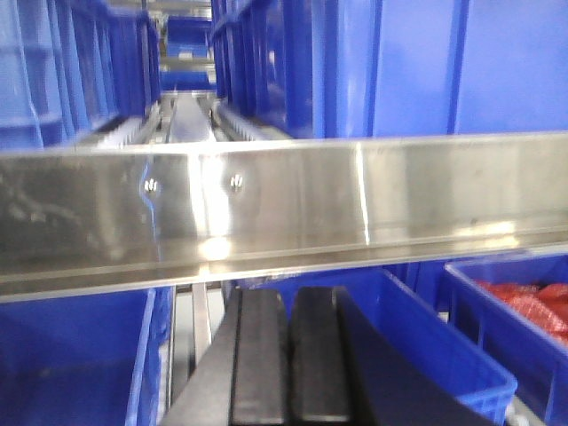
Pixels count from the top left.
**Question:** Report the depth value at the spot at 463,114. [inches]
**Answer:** Close to 14.3 inches.

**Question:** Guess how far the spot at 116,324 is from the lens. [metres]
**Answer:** Estimated at 0.919 metres.

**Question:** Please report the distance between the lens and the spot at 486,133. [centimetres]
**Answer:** It's about 37.5 centimetres away.

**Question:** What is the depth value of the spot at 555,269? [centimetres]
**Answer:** About 100.3 centimetres from the camera.

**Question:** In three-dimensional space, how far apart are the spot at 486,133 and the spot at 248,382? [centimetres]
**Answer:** I'd say 35.8 centimetres.

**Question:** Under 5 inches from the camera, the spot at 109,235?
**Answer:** no

